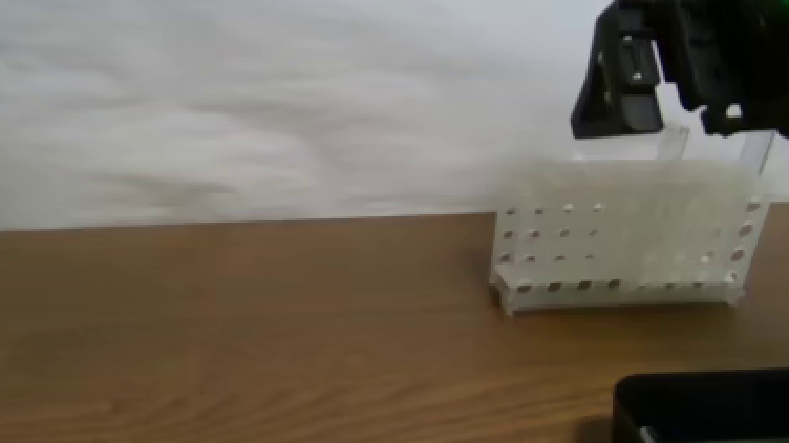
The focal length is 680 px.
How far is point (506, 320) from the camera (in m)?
0.482
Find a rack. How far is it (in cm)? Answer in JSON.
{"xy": [634, 248], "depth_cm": 47.5}
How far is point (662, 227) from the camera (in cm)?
46.9
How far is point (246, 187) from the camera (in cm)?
61.7
